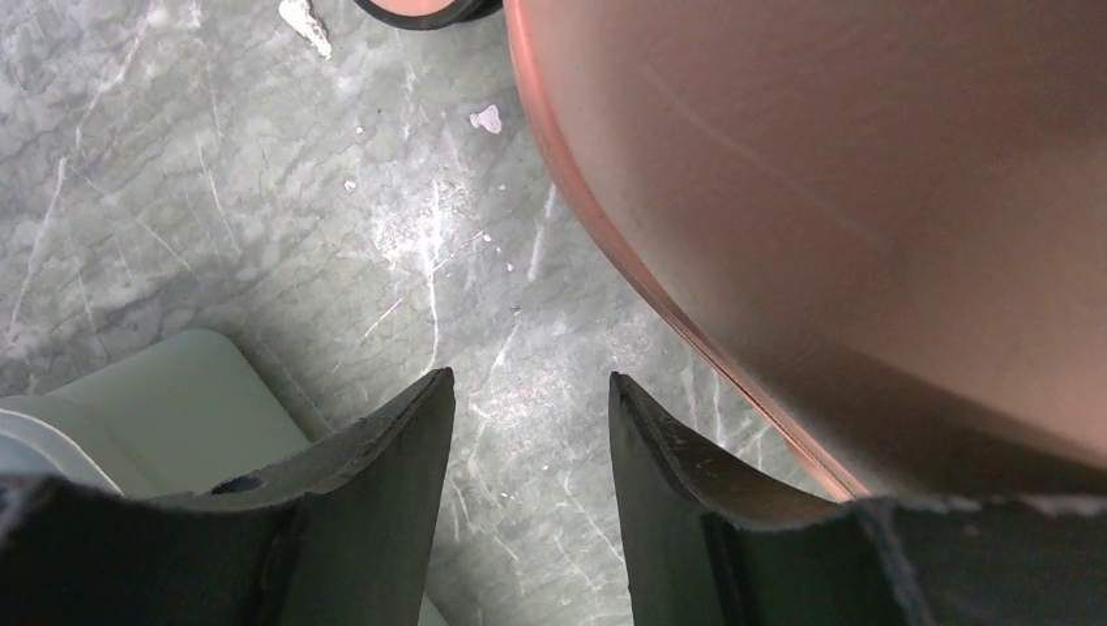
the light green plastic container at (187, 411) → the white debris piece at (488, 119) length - 158 mm
